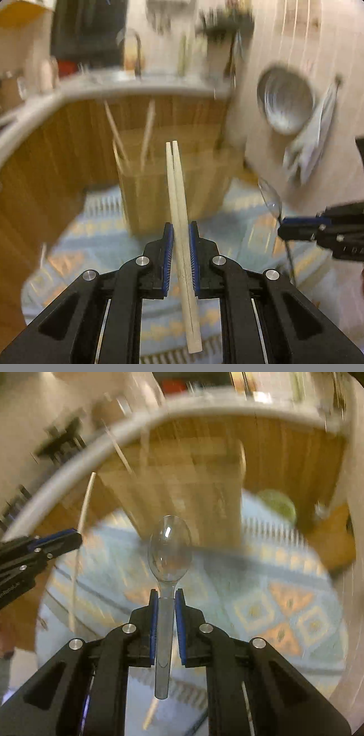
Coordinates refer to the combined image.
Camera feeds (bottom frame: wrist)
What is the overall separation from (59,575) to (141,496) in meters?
0.279

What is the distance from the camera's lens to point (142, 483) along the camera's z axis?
0.667 feet

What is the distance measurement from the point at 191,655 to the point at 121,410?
129.1 centimetres

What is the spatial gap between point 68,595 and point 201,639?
12.63 inches

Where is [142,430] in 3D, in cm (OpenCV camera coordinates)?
(-18.2, -61.6, 68.2)

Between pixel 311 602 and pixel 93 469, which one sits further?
pixel 93 469

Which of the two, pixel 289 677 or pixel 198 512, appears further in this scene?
pixel 198 512

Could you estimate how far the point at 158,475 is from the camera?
185 millimetres

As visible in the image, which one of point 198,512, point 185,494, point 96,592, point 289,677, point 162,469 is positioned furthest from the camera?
point 96,592

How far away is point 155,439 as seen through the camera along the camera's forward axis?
2.585ft

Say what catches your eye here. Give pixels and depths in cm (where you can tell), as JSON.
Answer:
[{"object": "blue patterned mat", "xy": [266, 596], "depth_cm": 22.0}, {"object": "clear plastic spoon", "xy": [169, 551]}]

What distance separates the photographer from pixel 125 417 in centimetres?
84.5

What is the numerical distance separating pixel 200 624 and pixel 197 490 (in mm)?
153

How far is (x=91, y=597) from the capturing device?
10.86 inches

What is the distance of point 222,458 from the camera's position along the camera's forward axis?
20.7cm

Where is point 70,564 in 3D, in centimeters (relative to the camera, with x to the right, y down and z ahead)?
(-25.2, 2.3, 33.2)

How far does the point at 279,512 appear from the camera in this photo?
98.6 cm

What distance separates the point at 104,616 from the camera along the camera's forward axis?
25.2 centimetres
